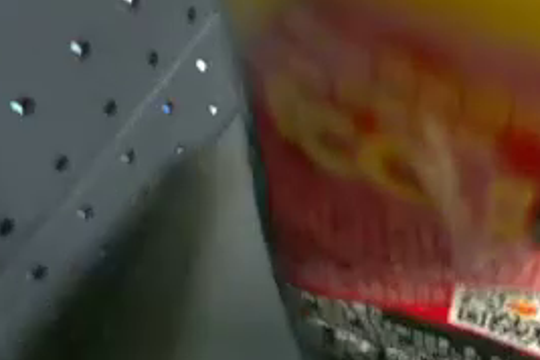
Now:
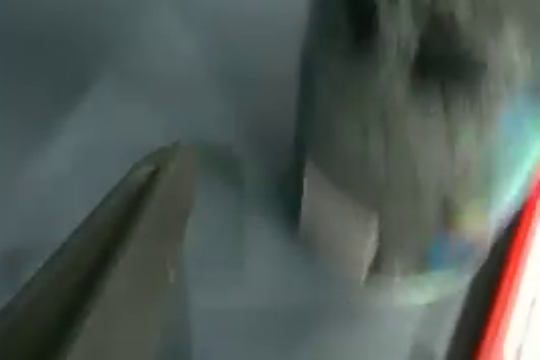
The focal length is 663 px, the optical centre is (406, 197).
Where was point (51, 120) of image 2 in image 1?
out of view
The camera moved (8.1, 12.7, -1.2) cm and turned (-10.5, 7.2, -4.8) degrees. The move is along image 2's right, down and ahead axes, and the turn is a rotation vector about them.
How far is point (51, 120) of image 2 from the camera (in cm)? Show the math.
Same point in image 1: out of view, so can't triangulate
Depth by eye ≈ 20.5 cm
